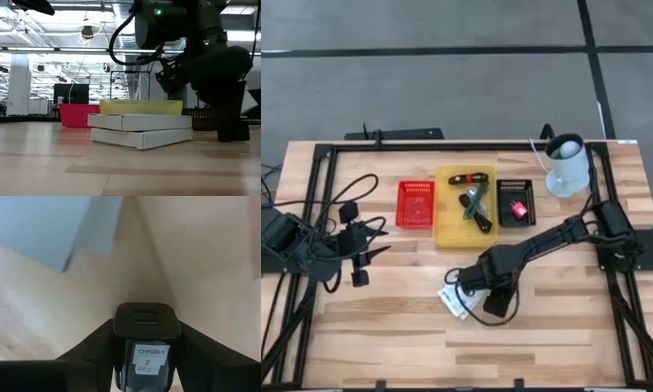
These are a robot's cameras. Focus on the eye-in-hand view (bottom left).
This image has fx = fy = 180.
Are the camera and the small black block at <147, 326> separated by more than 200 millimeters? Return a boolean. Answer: false
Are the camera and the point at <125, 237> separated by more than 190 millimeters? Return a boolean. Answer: false
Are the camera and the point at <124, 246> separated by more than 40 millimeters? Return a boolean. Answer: true
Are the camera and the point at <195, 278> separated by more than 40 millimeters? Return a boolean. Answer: true
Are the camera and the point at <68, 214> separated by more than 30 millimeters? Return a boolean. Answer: true
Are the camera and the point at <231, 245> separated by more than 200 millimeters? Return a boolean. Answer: false
